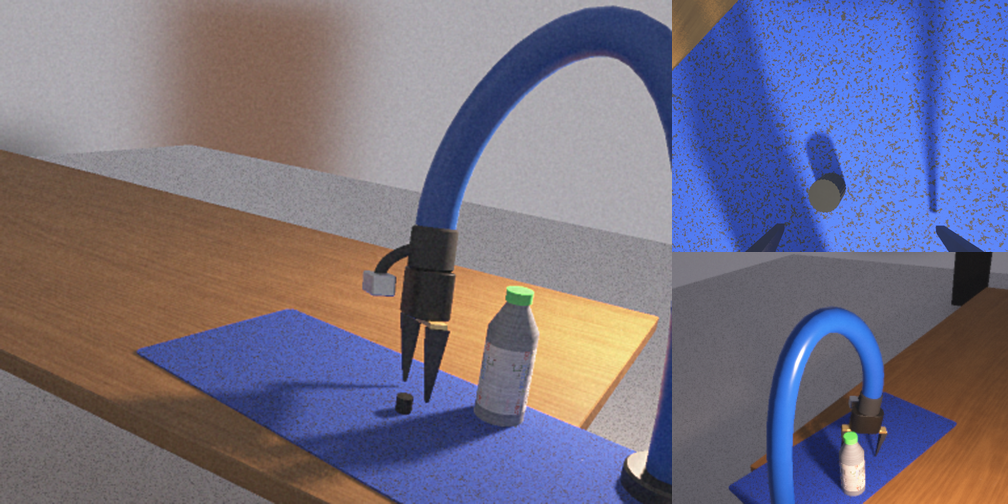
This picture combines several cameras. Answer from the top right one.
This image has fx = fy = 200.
<question>Are the camera and the surface at 733,5 separated by more than 90 mm? (Y/N)</question>
<answer>Y.</answer>
<question>Report the depth value at the cap at 827,192.</question>
<answer>Around 112 mm.</answer>
<question>depth of the surface at 919,167</question>
<answer>Around 119 mm.</answer>
